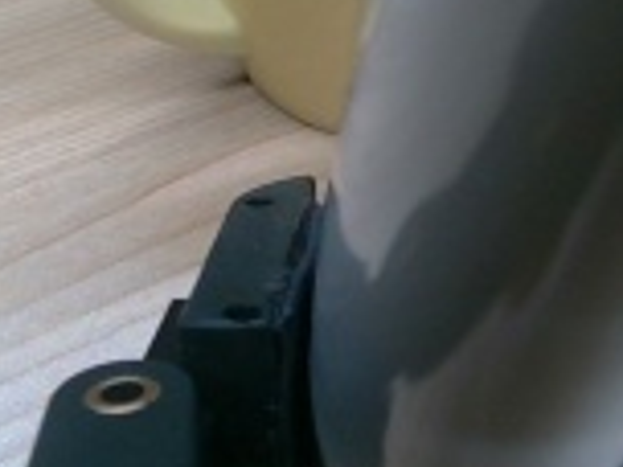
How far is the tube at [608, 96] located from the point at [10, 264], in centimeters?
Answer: 14.8
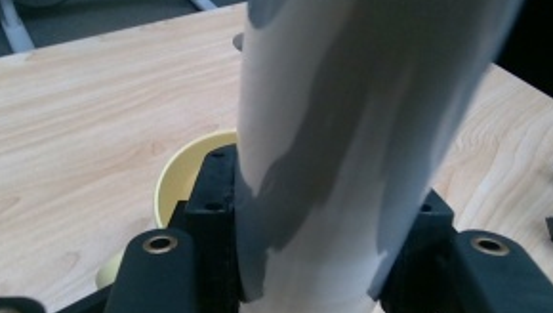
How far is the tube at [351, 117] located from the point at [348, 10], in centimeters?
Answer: 1.2
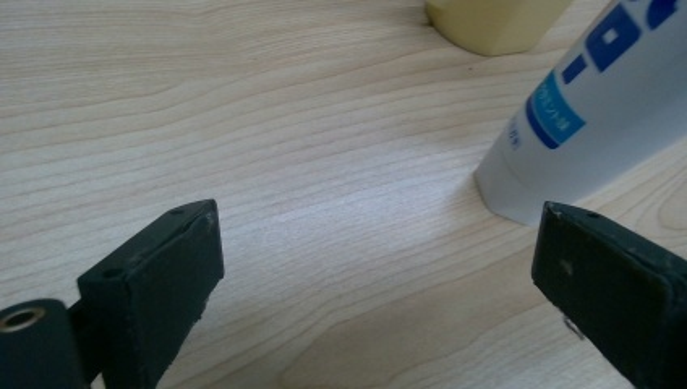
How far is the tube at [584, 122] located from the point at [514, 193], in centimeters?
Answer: 3.9
